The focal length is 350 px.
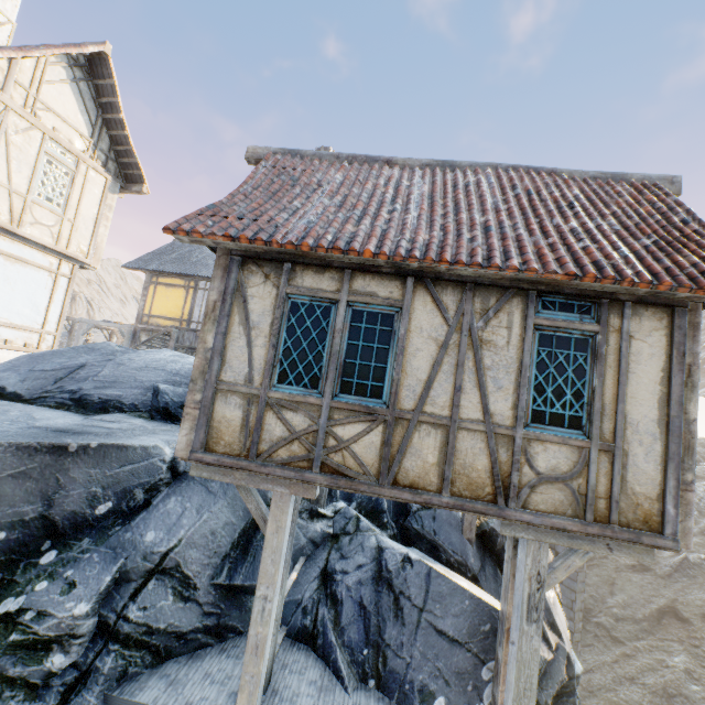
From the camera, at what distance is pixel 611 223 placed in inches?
208

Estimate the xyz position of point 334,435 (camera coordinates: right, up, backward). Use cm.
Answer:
(-24, -108, -459)

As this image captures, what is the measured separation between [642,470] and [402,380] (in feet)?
9.93

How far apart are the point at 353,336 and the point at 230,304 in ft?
5.83

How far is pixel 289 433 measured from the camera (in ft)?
15.3

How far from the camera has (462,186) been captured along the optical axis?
636 centimetres

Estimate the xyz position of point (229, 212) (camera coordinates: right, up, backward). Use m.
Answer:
(-1.84, 2.10, -5.28)

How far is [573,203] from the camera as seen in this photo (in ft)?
19.0

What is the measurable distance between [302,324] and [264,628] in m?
3.96

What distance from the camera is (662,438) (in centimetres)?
424

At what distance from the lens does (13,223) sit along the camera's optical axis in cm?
907

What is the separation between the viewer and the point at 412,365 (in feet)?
15.2

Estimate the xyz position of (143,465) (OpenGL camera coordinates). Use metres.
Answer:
(-3.20, -1.73, -5.41)

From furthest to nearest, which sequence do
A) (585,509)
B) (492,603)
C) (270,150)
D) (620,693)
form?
(620,693) > (270,150) > (492,603) > (585,509)

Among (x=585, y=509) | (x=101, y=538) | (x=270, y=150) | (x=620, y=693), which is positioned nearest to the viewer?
(x=585, y=509)

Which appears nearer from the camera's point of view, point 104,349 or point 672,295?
point 672,295

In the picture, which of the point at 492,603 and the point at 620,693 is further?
the point at 620,693

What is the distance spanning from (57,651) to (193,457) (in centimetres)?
285

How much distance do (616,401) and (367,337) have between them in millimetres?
3172

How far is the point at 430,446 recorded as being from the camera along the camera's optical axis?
176 inches

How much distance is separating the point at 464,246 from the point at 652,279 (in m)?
2.18

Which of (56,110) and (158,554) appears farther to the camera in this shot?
(56,110)

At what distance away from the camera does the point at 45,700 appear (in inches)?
171
